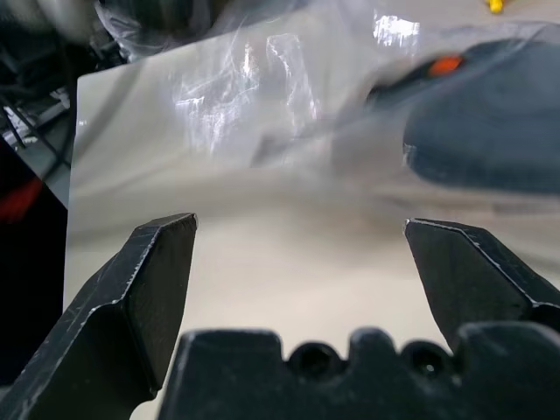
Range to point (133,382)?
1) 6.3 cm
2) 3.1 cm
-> 1
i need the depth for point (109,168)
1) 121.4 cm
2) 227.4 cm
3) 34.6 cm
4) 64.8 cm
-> 3
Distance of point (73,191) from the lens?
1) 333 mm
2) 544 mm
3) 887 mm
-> 1
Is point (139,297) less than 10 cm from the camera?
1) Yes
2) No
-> 1
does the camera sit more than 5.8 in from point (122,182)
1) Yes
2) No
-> 1
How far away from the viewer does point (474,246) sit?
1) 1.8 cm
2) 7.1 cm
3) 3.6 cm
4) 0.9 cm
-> 2
